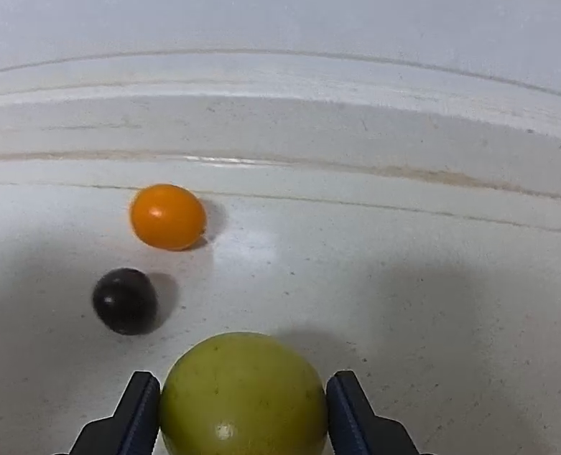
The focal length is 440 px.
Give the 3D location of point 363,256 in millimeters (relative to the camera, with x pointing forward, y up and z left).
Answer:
(206, -13, -39)

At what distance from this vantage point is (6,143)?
0.258 metres

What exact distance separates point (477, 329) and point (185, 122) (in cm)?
18.3

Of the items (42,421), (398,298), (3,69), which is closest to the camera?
(42,421)

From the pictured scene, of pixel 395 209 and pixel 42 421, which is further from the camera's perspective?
pixel 395 209

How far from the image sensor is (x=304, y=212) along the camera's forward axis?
225 millimetres

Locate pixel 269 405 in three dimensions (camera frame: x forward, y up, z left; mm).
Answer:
(100, -42, 2)

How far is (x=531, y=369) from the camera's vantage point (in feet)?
0.533

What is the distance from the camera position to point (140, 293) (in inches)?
6.47

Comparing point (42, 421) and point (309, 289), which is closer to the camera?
point (42, 421)

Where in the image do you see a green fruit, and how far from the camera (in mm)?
(241, 415), 98 mm

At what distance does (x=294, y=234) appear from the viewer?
215 millimetres

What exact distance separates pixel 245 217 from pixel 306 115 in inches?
2.46

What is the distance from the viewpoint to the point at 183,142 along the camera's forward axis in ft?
0.815

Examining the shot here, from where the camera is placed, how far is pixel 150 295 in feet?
0.551

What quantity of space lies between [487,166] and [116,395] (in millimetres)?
222

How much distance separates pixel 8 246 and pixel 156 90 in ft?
0.389

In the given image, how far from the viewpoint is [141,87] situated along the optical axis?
23.2cm
